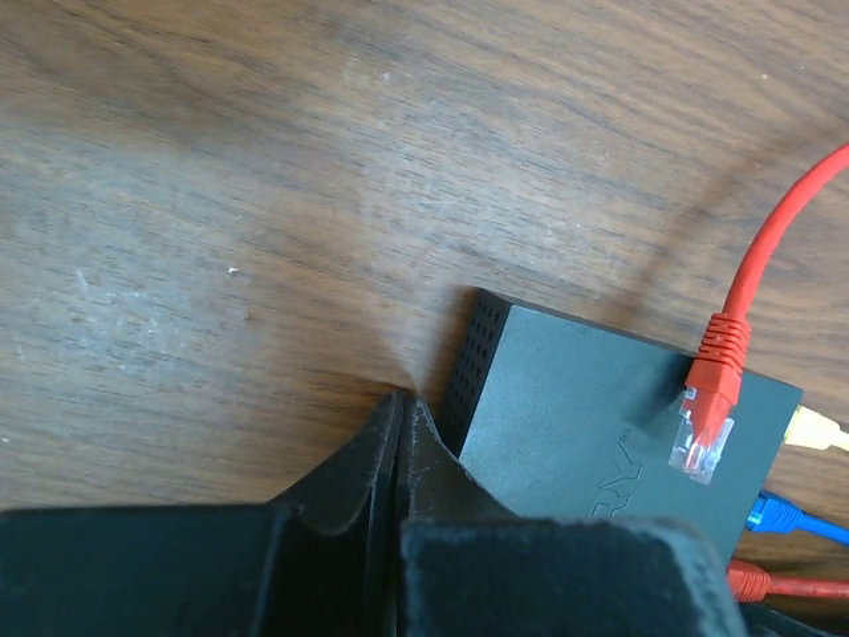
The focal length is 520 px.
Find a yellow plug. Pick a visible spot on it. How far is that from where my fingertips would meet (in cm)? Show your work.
Where the fingertips would meet: pixel (404, 408), depth ≈ 14.8 cm
Yellow plug: pixel (812, 430), depth ≈ 17.8 cm
Ahead = object depth − fingertip depth = 17.8 − 14.8 = 3.0 cm
Right of the fingertips ≈ 14.0 cm
Down from the fingertips ≈ 1.3 cm
Total distance = √(ahead² + right² + down²) = √(3.0² + 14.0² + 1.3²) = 14.4 cm
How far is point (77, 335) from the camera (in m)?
0.129
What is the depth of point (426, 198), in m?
0.140
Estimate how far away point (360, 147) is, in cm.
13.4
